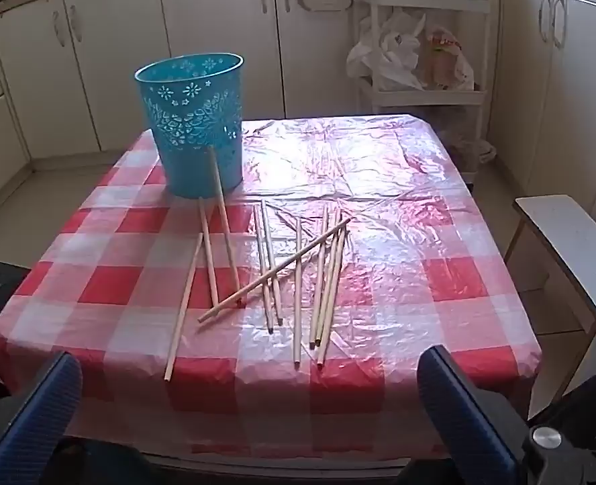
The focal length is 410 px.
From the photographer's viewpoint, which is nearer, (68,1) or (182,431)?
(182,431)

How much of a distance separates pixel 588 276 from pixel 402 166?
0.40 metres

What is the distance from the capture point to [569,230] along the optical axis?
26.87 inches

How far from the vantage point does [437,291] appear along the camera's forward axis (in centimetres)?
35.5

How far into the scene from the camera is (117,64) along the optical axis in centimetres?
125.7

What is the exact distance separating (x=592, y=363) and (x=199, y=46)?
1365 millimetres

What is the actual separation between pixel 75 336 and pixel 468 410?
333mm

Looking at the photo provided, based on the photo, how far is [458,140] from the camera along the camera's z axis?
46.78 inches

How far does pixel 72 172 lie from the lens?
4.920 ft

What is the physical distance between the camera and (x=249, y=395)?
0.29m

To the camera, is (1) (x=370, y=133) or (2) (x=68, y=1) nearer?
(1) (x=370, y=133)

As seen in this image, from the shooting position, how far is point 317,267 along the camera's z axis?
0.39m

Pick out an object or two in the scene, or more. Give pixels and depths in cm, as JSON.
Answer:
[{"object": "loose pale wooden chopsticks", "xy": [277, 267], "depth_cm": 37.9}, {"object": "perforated turquoise plastic bin", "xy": [192, 125], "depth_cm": 43.4}, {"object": "red-and-white checked plastic tablecloth", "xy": [382, 193], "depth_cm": 49.4}]

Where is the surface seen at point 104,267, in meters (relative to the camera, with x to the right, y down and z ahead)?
(-0.201, 0.026, 0.397)

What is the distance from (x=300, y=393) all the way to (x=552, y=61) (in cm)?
105.4

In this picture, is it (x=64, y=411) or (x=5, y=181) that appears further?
(x=5, y=181)

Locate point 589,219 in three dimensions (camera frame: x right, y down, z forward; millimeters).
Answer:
(617, -46, 709)

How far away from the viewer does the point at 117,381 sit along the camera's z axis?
299mm
